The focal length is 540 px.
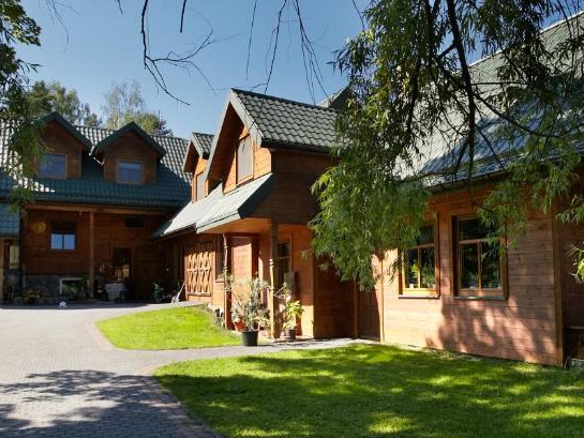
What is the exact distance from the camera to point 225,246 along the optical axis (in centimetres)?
1484

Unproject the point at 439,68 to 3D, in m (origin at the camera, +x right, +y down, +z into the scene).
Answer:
(0.99, -1.00, 3.52)

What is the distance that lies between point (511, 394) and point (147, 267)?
68.2 feet

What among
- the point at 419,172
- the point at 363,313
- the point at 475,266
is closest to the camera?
the point at 419,172

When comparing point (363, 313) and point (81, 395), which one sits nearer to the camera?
point (81, 395)

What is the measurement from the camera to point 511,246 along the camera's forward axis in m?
4.35

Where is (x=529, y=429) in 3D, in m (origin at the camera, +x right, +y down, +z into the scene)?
(2.50, 2.22, 5.26)

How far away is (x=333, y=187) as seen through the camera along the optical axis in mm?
4222

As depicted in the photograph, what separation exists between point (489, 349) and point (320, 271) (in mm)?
5087

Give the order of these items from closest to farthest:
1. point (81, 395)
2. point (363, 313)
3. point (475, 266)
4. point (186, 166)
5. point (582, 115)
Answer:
1. point (582, 115)
2. point (81, 395)
3. point (475, 266)
4. point (363, 313)
5. point (186, 166)

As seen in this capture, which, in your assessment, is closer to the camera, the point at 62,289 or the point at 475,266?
the point at 475,266

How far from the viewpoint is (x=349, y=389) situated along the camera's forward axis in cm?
760

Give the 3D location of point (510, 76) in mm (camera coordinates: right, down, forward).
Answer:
(1480, -961, 3502)

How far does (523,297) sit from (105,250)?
20271 mm

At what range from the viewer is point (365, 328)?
12883 millimetres

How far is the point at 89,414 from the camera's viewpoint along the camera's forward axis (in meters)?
6.72

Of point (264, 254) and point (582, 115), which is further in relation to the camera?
point (264, 254)

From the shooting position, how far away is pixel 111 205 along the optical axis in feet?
79.1

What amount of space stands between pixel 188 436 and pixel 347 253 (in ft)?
9.59

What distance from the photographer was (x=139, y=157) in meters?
25.9

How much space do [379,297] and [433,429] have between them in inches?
269

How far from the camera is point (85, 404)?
7.27 metres

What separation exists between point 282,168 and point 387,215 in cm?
889
